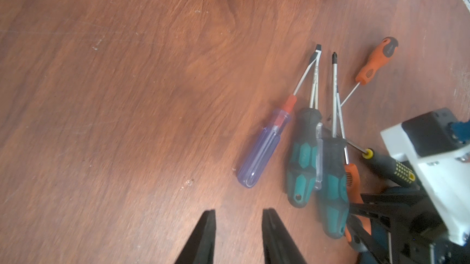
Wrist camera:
With respect to the gripper tips, the lateral displacement of the purple screwdriver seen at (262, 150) is 0.022m right.
The remaining forward travel before the fingers are even with the purple screwdriver is 0.089m.
